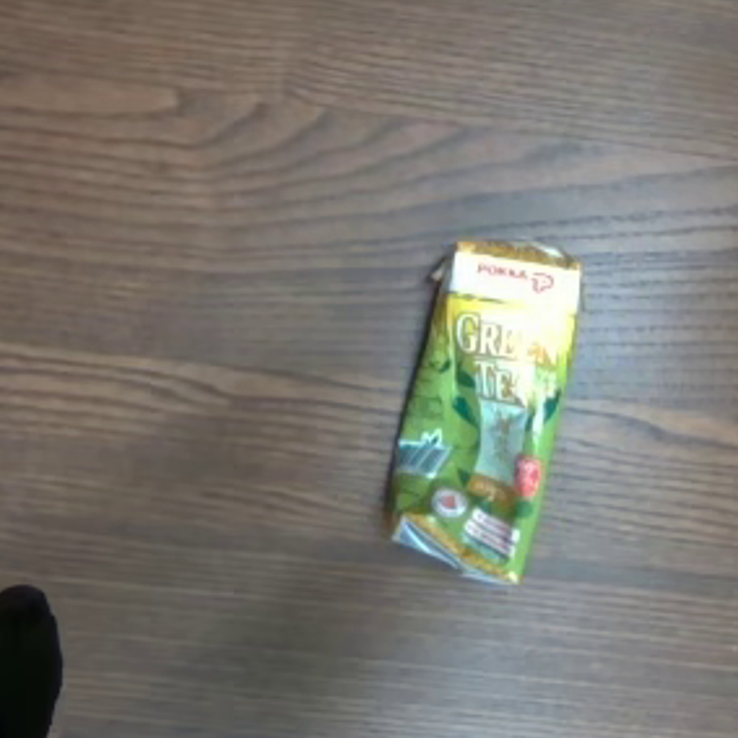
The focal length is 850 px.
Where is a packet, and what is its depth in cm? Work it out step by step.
Location: (487, 398)
Endpoints: (450, 565), (517, 244)
Size in pixels = sqrt((517 - 450)**2 + (565 - 244)**2) = 328 px
True size ~ 13.1 cm
Distance = focal length * true size / size in pixels = 850 * 13.1 / 328 = 33.9 cm
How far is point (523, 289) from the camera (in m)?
0.34
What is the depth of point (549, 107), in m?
0.40
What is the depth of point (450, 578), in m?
0.38
